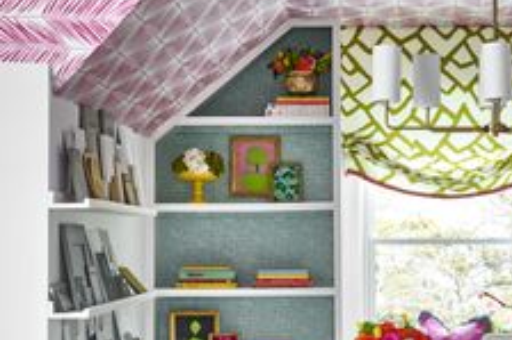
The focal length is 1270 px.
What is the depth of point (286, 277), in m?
6.43
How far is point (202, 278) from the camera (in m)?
6.45
